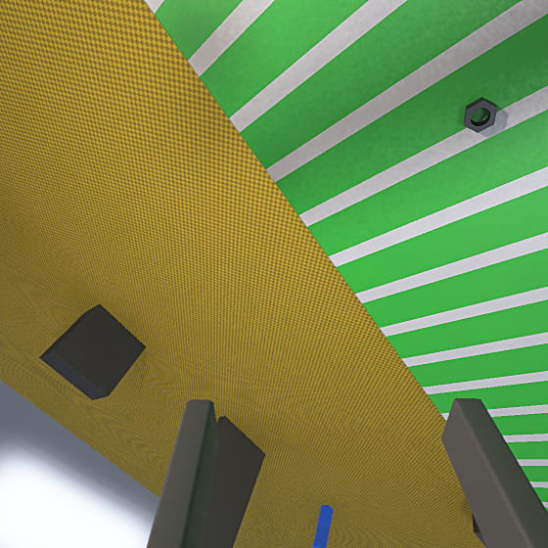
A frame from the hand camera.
Q: Give the two-axis move, ignoring depth, that centers the gripper on the nut. Reply in plain English.
A: For a straight-on approach to the nut, shift the end effector 133 mm to the right and 51 mm up.
Q: What lateral correction lines the TCP up with the spot at <396, 97>? Reply in plain English.
A: The left/right displacement of the spot at <396, 97> relative to the tool tip is 74 mm to the right.
Q: I'd like the distance from the camera to the nut. Reply in plain English.
A: The nut has a depth from the camera of 265 mm.
Q: how far to the spot at <499, 9> from the fingertips
Reply in plain English.
A: The separation between the fingertips and the spot at <499, 9> measures 274 mm.
Q: What's the straight-line gap from fingertip to the spot at <286, 39>? Reply in plain English.
A: Straight-line range from the fingertips to the spot at <286, 39>: 281 mm.
Q: how far away is the spot at <396, 97> from the camera in this shot
Reply in plain English.
A: The distance between the lens and the spot at <396, 97> is 280 mm.
